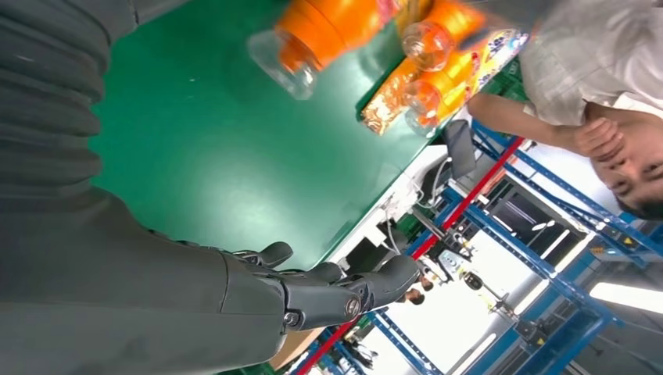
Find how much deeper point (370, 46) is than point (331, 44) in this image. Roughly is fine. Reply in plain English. The distance from the camera to point (370, 46) exceeds that to point (331, 44) by 15 centimeters.
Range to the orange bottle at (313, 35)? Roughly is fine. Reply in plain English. The distance between the camera and the orange bottle at (313, 35) comes out to 24 centimeters.
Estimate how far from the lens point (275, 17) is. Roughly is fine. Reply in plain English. The distance between the camera and point (275, 17) comes out to 27 centimeters.
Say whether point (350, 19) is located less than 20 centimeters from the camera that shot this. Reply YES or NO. NO
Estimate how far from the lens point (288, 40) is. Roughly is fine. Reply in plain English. Point (288, 40) has a depth from the camera of 25 centimeters.
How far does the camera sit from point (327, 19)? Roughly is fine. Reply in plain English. Relative to the camera, point (327, 19) sits at a depth of 24 centimeters.
